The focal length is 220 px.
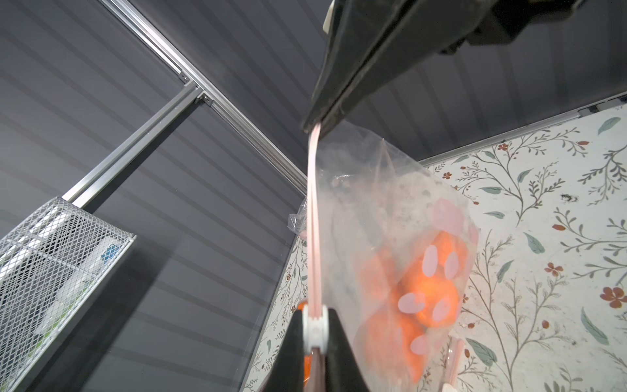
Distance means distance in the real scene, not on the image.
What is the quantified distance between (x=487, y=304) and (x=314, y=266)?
0.320 metres

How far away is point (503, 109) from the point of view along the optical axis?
424mm

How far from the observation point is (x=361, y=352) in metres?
0.107

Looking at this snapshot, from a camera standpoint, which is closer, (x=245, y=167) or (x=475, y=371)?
(x=475, y=371)

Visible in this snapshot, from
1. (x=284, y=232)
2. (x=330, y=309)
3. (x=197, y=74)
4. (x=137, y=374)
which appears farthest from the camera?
(x=284, y=232)

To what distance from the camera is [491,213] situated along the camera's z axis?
0.341 metres

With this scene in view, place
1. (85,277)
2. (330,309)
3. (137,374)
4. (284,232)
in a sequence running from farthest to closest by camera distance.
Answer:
(284,232) > (137,374) > (85,277) > (330,309)

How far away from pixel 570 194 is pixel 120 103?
0.791 metres

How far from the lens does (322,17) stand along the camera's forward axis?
0.400m

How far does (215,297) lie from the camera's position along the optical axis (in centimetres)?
51.7

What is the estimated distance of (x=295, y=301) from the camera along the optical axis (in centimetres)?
52.5

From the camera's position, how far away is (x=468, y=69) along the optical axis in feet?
1.293

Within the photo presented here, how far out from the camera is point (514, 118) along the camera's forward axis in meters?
0.430

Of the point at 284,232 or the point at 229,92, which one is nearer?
the point at 229,92

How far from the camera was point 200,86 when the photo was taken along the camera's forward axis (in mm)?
576

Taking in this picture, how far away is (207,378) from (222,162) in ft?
1.535

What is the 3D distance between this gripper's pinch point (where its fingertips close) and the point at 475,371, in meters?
0.287

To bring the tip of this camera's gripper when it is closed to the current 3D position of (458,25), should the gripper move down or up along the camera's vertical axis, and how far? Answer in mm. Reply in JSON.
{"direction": "up", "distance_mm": 104}

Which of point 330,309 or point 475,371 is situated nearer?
point 330,309

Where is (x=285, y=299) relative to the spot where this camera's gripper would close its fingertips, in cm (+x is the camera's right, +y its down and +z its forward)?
(-6.9, 19.3, 45.5)

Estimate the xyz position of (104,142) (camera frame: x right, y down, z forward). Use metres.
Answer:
(-0.414, -0.099, 0.436)

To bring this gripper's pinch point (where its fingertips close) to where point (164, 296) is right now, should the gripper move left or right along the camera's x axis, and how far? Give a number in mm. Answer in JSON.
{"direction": "left", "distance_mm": 305}

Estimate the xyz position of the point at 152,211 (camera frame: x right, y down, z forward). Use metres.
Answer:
(-0.341, 0.032, 0.465)

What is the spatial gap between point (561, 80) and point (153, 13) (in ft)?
2.669

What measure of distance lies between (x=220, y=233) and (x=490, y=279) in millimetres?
541

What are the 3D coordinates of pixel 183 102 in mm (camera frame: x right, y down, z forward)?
(-320, -214, 541)

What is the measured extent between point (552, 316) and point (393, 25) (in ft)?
1.104
